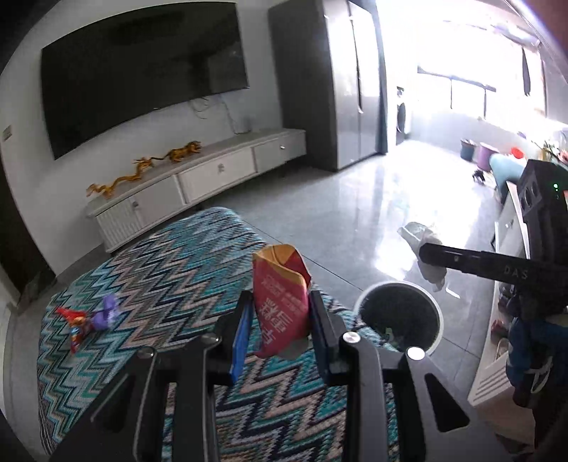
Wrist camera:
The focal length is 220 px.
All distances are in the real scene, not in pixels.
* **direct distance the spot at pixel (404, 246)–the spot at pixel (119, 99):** 1.914 meters.
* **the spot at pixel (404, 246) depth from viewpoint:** 1.011 meters.
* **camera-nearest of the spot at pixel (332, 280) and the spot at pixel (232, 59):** The spot at pixel (332, 280).
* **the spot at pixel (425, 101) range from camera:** 2.384 meters.
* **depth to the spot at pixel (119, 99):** 0.877 meters.
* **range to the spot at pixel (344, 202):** 1.410 meters.
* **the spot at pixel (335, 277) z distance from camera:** 0.910 meters.
